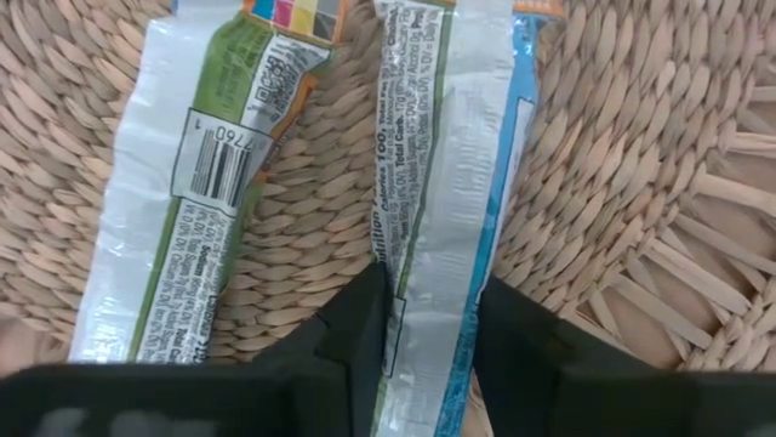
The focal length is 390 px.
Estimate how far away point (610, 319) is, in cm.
10.7
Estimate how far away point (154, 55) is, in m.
0.081
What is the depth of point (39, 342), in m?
0.113
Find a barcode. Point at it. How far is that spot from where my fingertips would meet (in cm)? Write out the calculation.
Where the fingertips would meet: at (424, 285), depth ≈ 10.9 cm
Barcode: at (220, 183), depth ≈ 8.6 cm
Ahead = object depth − fingertip depth = 8.6 − 10.9 = -2.3 cm
Right of the fingertips ≈ -4.7 cm
Down from the fingertips ≈ -2.6 cm
Distance = √(ahead² + right² + down²) = √((-2.3)² + (-4.7)² + (-2.6)²) = 5.8 cm
